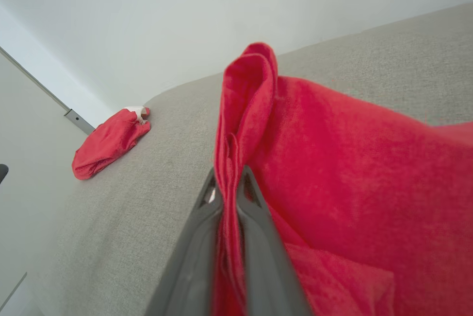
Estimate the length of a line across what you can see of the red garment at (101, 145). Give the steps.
Physical span: about 15.1 cm
Edge pixels: (72, 168), (137, 120)
Span in the image = sqrt((137 - 72)^2 + (168 - 120)^2) = 81 px
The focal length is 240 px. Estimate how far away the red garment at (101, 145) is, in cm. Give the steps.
Depth = focal length * physical span / span in the image = 240 * 15.1 / 81 = 44.7 cm
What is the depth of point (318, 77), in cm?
28.0
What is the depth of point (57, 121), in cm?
100.1
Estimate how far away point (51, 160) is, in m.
0.983
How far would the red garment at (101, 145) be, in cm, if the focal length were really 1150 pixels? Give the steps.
Depth = focal length * physical span / span in the image = 1150 * 15.1 / 81 = 214.4 cm
